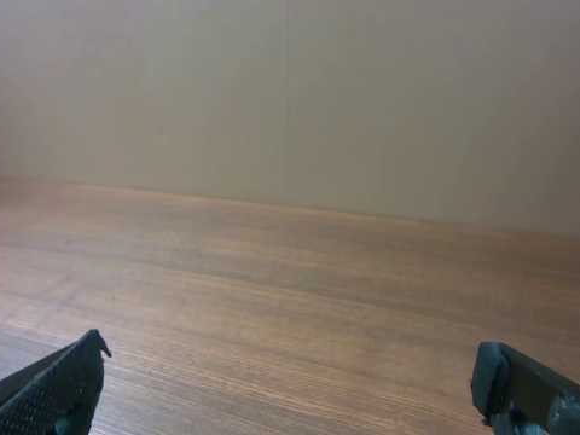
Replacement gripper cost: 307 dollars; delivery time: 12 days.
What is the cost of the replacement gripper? The replacement gripper costs 307 dollars.
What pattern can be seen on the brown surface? Wood grain
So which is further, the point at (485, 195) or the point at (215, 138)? The point at (215, 138).
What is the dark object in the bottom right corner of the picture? It appears to be one of the gripper's fingers.
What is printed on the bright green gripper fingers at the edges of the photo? The gripper fingers are dark rather than bright green, and no print is visible on them.
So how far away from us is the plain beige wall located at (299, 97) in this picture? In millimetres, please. 594 mm.
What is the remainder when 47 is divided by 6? The remainder is 5.
